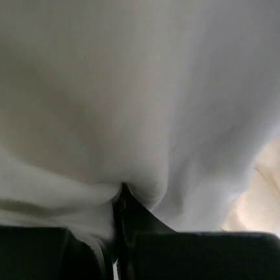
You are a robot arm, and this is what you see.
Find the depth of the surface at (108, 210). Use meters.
0.093
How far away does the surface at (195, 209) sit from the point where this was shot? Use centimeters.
16.9
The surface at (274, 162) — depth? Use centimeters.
15.3
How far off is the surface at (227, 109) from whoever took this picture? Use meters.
0.148
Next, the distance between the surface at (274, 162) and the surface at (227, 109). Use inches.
1.7
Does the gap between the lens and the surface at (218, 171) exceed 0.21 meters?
no
